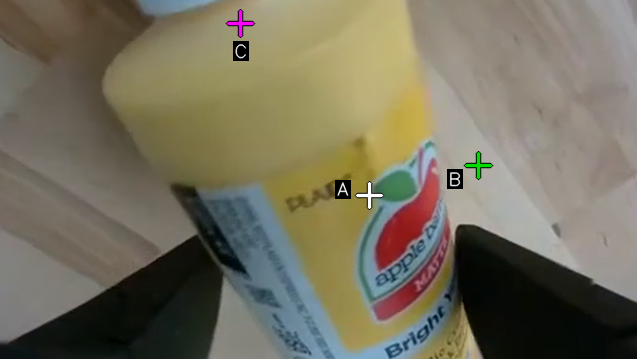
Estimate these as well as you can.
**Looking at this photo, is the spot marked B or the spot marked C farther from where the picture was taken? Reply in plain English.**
Looks like the spot marked B.

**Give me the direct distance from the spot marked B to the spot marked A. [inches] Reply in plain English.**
Roughly 2.9 in in a straight line.

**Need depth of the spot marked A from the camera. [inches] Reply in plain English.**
It's roughly 2.8 in from the lens.

